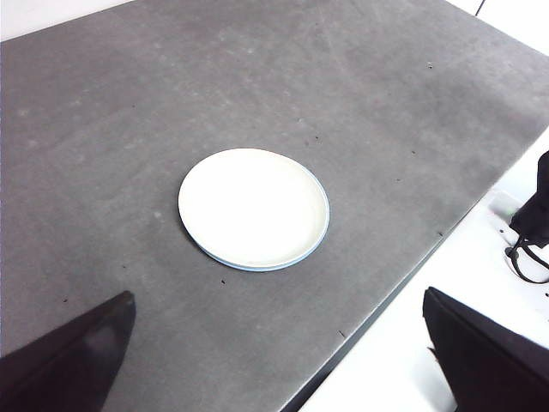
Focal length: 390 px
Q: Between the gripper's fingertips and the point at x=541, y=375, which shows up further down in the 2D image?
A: the point at x=541, y=375
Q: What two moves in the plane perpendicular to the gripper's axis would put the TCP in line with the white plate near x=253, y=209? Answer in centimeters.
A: left 4.0 / down 12.8
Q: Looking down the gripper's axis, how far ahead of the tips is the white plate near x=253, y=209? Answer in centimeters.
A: 41.6
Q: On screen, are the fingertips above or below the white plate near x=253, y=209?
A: below
